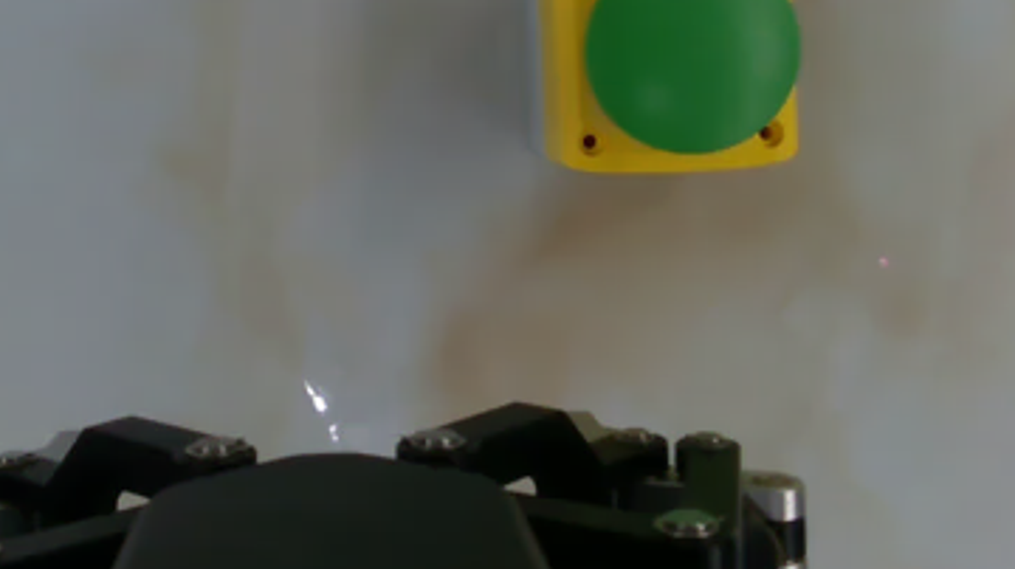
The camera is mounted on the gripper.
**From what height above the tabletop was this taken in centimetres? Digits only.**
43.9

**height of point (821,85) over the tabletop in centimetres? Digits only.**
0.0

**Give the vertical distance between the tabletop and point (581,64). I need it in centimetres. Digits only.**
6.3

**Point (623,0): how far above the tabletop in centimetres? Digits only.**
7.9

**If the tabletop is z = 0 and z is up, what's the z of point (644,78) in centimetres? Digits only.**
8.2

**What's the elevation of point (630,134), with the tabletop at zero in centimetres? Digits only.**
8.0

